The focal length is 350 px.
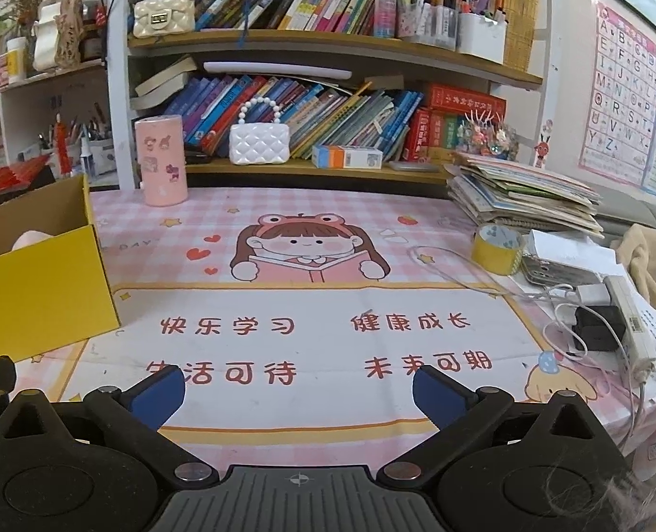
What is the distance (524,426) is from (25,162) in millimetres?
1025

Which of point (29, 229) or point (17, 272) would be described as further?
point (29, 229)

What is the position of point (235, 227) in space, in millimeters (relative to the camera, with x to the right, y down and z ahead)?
(-142, -60, 535)

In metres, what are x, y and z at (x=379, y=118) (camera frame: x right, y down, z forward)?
(0.119, -0.331, 0.746)

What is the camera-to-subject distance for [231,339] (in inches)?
12.72

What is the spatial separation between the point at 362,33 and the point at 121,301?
0.686m

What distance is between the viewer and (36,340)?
0.834 ft

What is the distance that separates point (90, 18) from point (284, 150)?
606mm

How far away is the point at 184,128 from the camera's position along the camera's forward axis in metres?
0.707

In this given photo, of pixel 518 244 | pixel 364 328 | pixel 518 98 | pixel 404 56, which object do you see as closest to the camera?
pixel 364 328

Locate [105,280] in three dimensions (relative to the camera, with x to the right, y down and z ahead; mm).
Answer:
(-206, 11, 285)

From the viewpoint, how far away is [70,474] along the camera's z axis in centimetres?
4.3

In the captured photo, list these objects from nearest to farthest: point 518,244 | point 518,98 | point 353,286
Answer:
point 353,286 < point 518,244 < point 518,98

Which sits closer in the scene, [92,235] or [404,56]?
[92,235]

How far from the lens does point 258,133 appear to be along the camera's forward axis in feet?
2.219

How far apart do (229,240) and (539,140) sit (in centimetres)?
71.8

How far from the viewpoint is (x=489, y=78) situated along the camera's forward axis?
744 millimetres

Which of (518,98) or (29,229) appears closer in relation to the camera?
(29,229)

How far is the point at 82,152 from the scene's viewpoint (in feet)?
2.226

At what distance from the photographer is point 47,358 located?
26.0 cm

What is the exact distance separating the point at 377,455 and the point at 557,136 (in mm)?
1230

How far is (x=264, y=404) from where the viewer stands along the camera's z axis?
10.41 inches

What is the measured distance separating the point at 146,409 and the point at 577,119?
1.414m
